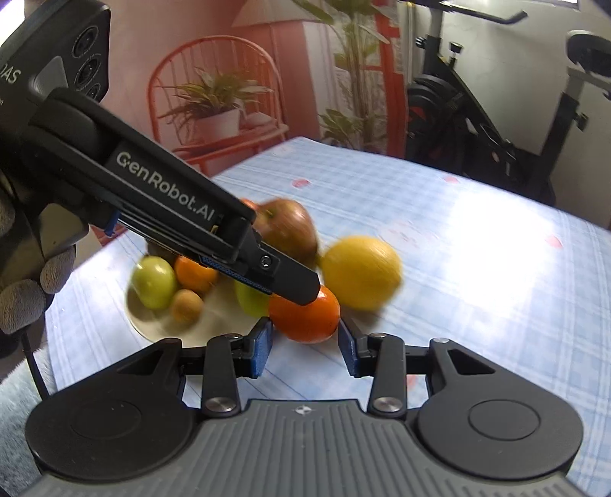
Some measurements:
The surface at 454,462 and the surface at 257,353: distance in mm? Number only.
76
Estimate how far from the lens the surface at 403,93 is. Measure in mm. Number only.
930
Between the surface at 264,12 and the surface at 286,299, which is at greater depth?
surface at 264,12
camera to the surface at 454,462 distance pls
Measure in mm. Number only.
37
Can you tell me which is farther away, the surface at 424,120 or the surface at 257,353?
surface at 424,120
